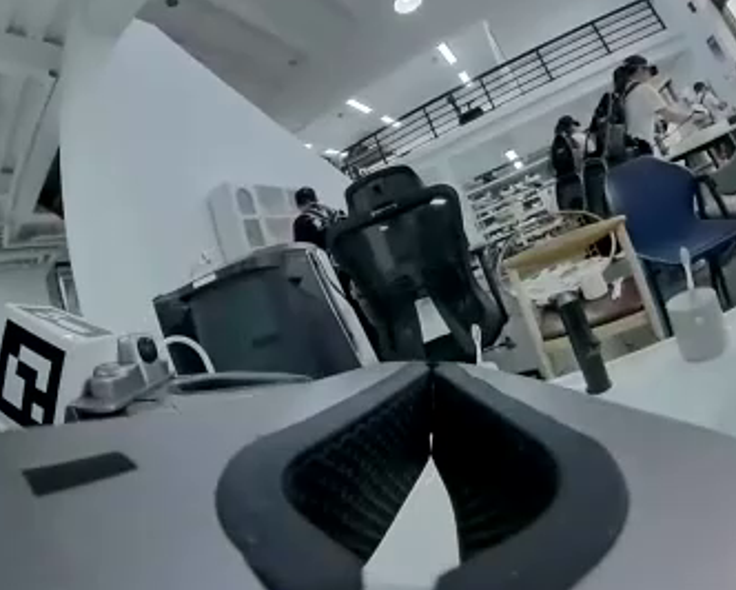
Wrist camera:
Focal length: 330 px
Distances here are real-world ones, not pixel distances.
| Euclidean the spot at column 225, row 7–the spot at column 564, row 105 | 20.0 feet |
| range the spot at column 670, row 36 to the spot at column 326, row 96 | 22.5 feet |
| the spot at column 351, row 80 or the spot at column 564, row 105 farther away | The spot at column 351, row 80 |
